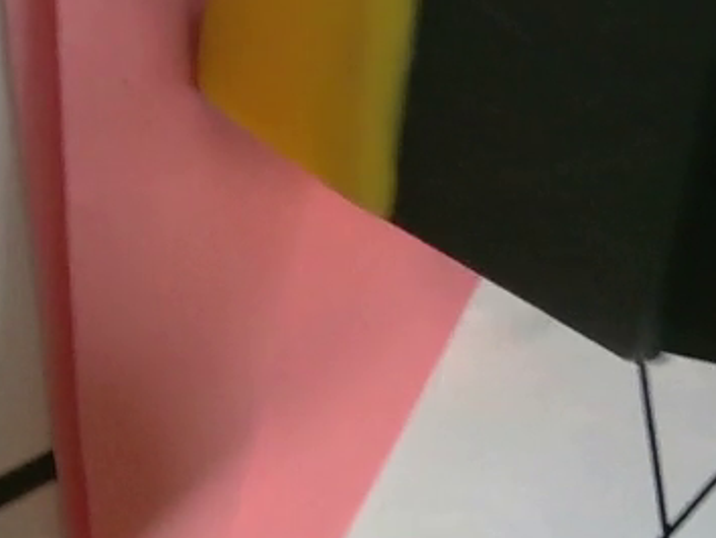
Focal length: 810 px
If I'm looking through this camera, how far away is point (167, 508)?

approx. 11.4 centimeters

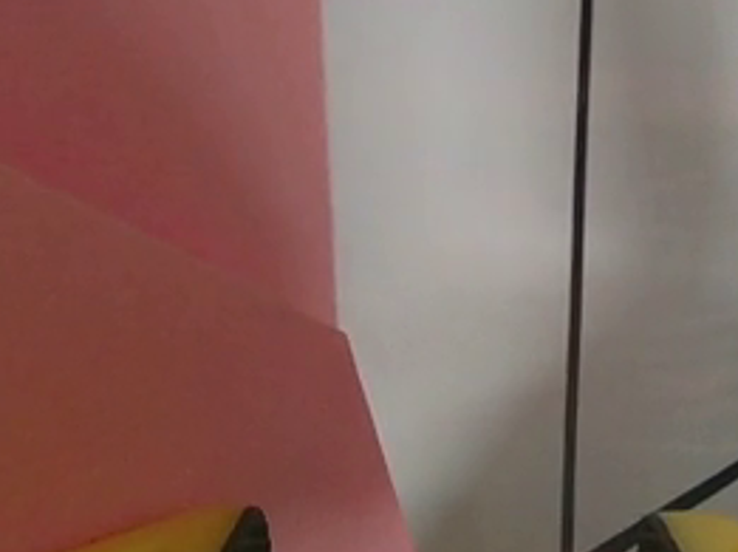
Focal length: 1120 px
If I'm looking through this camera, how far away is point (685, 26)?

approx. 19.0 centimeters

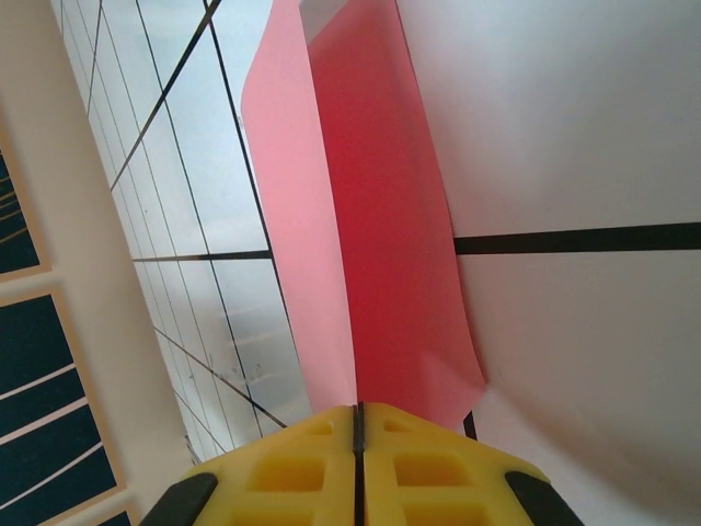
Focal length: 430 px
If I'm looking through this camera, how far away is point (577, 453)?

approx. 8.7 centimeters

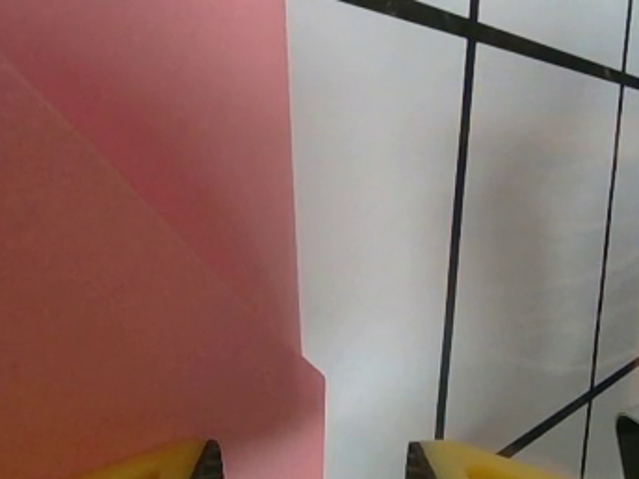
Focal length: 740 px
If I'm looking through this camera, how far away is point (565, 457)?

approx. 22.7 centimeters

